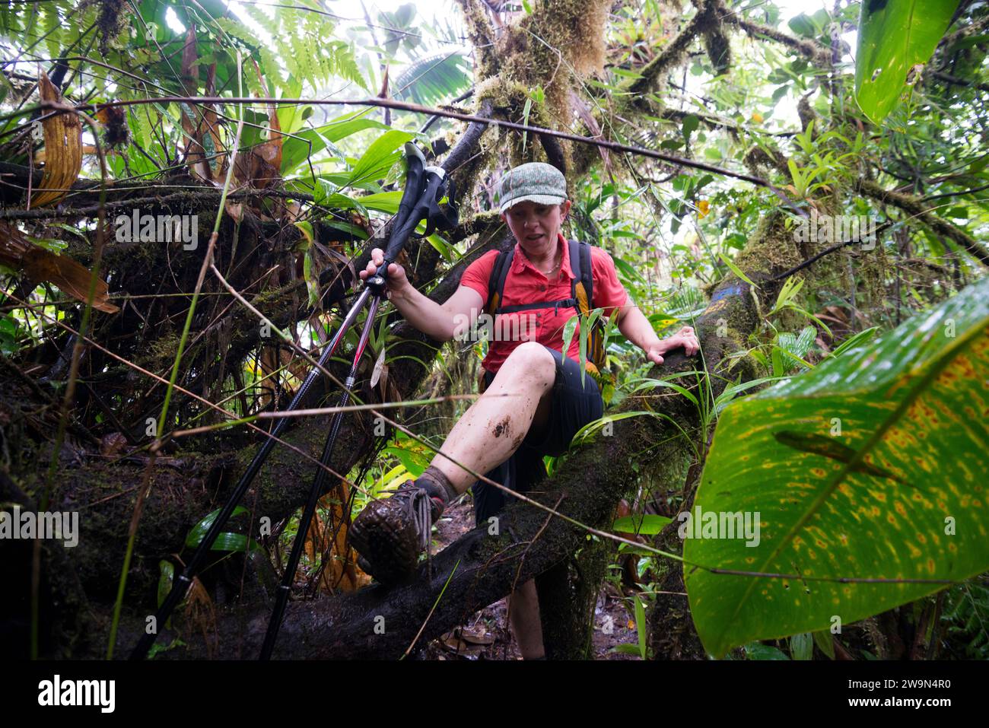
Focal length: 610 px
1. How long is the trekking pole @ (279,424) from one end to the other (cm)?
104 cm
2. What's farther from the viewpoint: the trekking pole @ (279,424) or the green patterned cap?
the green patterned cap
